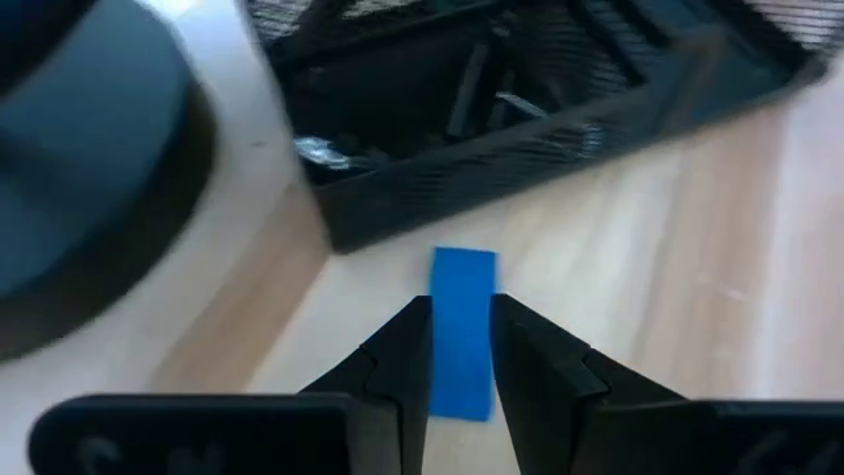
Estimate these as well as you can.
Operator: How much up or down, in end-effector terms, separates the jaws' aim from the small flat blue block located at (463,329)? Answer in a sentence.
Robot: In the wrist camera image, the vertical offset of the small flat blue block located at (463,329) from the gripper's pointing line is 1.2 centimetres down.
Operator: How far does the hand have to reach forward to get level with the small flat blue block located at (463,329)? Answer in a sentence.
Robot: Depth-wise, along the approach, the small flat blue block located at (463,329) lies in front of the fingers by 1.3 centimetres.
